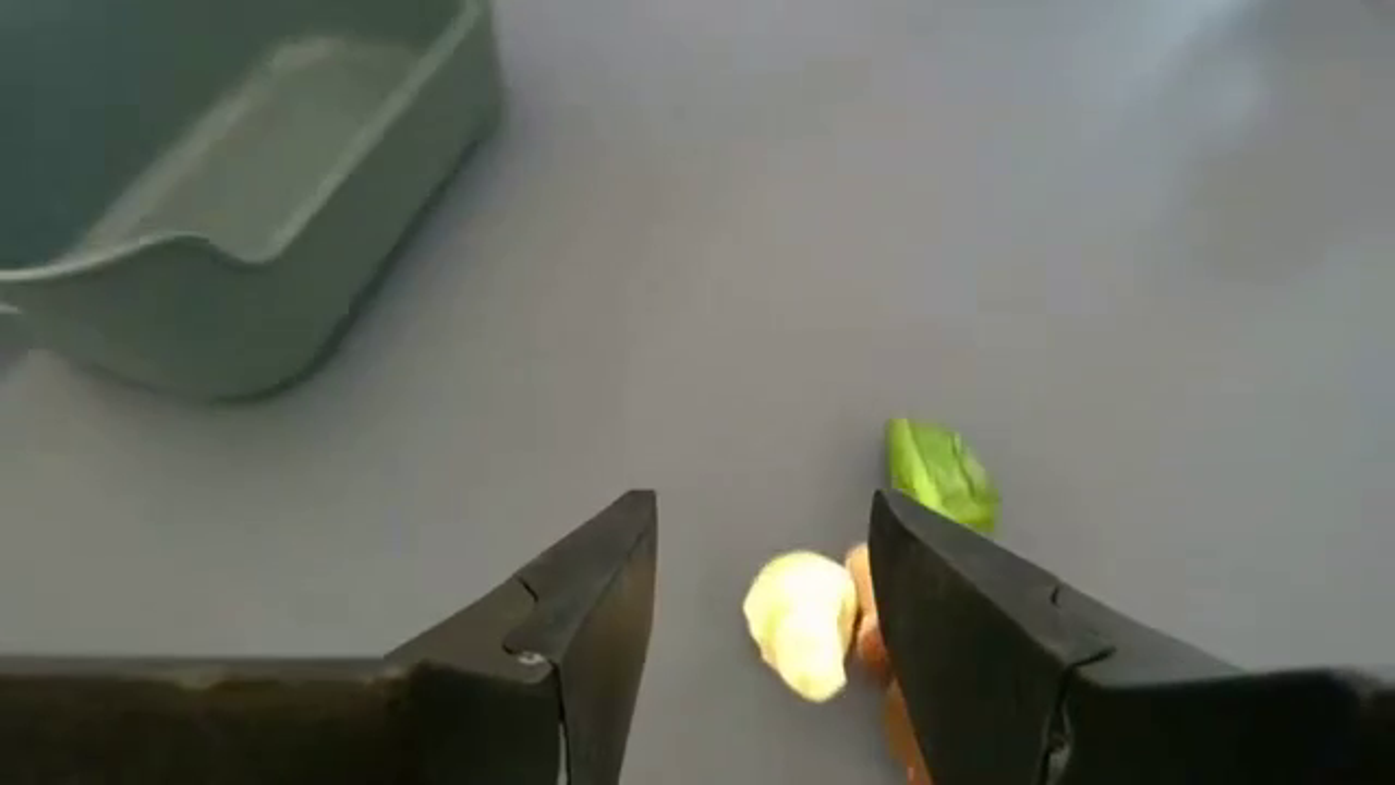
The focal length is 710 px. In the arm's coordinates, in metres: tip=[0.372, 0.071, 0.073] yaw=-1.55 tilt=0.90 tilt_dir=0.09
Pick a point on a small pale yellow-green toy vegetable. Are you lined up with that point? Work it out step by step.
Small pale yellow-green toy vegetable: pixel (801, 598)
Where the gripper would land if it went straight down: (770, 626)
Error right in the picture ≈ 0.008 m
Error up in the picture ≈ 0.006 m
Picture right, in the arm's axes = (cos(yaw), sin(yaw)) = (cos(-1.55), sin(-1.55)) = (0.021, -1.000)
Picture up, in the arm's axes = (-sin(yaw), cos(yaw)) = (1.000, 0.021)
Move = error right × picture right + error up × picture up = 0.008 × (0.021, -1.000) + 0.006 × (1.000, 0.021) = (0.006, -0.008) m
Target = tip + move = (0.372, 0.071) + (0.006, -0.008) = (0.378, 0.063) m
Length of the move = √(0.006² + (-0.008)²) = 0.010 m
Lined up (within 0.02 m)? 0.010 < 0.02, so yes
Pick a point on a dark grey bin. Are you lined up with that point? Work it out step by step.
Dark grey bin: pixel (234, 134)
Where the gripper would land if it went straight down: (770, 626)
Error right in the picture ≈ -0.219 m
Error up in the picture ≈ 0.211 m
Picture right, in the arm's axes = (cos(yaw), sin(yaw)) = (cos(-1.55), sin(-1.55)) = (0.021, -1.000)
Picture up, in the arm's axes = (-sin(yaw), cos(yaw)) = (1.000, 0.021)
Move = error right × picture right + error up × picture up = -0.219 × (0.021, -1.000) + 0.211 × (1.000, 0.021) = (0.206, 0.223) m
Target = tip + move = (0.372, 0.071) + (0.206, 0.223) = (0.578, 0.294) m
Length of the move = √(0.206² + 0.223²) = 0.304 m
Lined up (within 0.02 m)? 0.304 ≥ 0.02, so no
